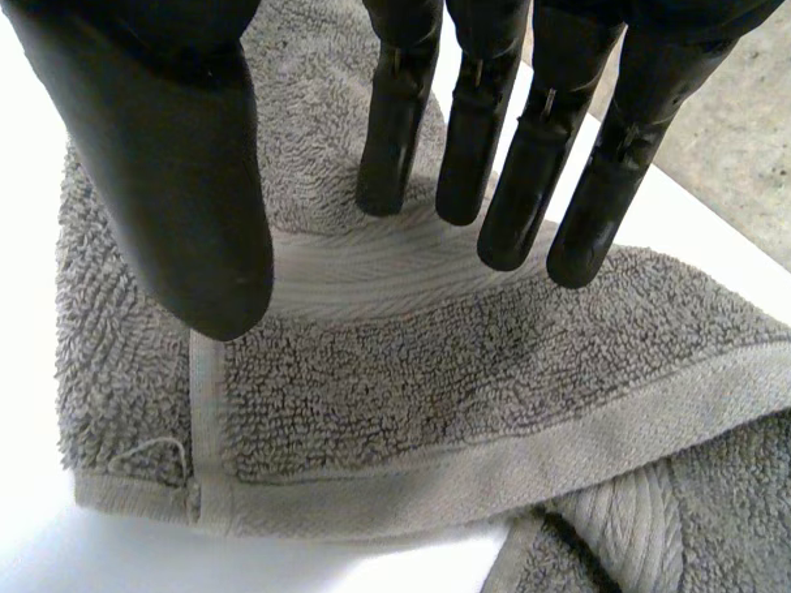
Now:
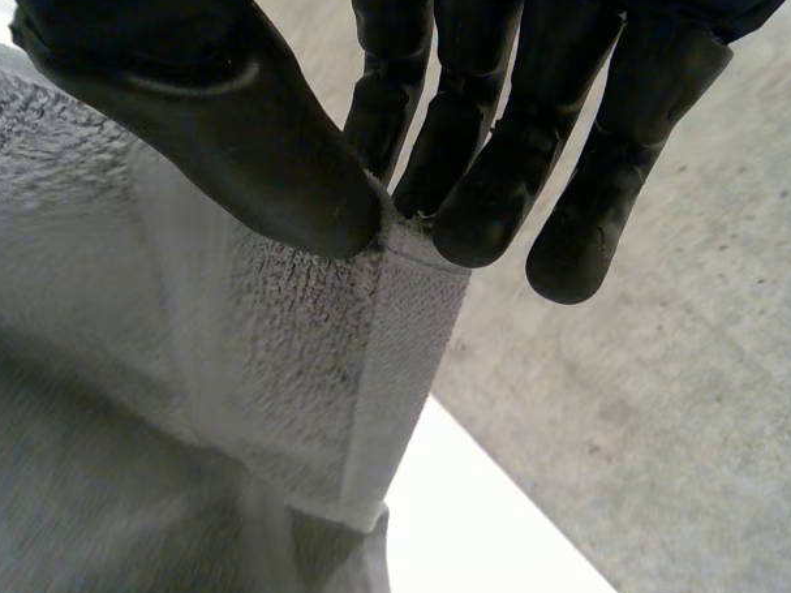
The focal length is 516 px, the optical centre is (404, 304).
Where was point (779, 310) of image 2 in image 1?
out of view
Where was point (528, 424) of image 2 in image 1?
out of view
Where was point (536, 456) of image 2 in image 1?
out of view
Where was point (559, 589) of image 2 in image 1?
out of view
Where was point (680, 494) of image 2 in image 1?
out of view
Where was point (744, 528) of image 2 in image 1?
out of view
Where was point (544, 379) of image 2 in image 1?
out of view
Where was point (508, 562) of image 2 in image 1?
out of view
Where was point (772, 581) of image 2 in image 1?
out of view
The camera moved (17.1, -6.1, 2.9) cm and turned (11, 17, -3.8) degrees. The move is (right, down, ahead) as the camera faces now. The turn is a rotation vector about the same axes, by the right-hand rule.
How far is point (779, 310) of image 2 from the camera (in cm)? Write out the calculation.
Same point in image 1: out of view, so can't triangulate
Depth: about 53.2 cm
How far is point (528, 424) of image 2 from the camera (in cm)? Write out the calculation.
Same point in image 1: out of view, so can't triangulate
Depth: about 64.7 cm
